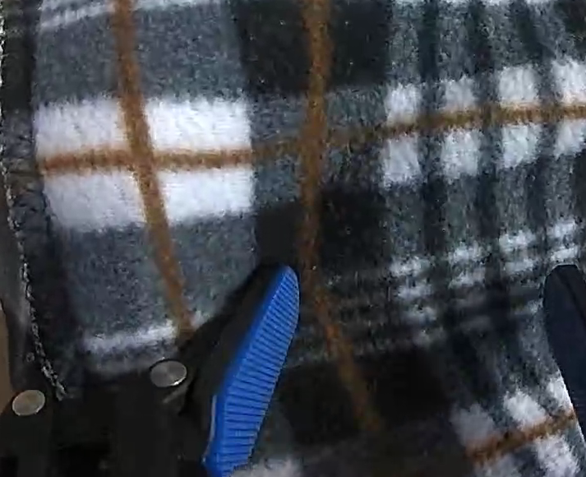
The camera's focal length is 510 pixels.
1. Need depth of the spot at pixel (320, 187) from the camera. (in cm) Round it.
about 11 centimeters
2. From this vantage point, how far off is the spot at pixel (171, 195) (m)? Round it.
about 0.10 meters
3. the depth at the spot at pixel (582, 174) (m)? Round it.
about 0.12 meters
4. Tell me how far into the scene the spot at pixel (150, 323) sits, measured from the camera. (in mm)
about 104 millimeters
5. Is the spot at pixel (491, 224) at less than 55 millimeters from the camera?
no
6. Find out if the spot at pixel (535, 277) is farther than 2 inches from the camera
yes
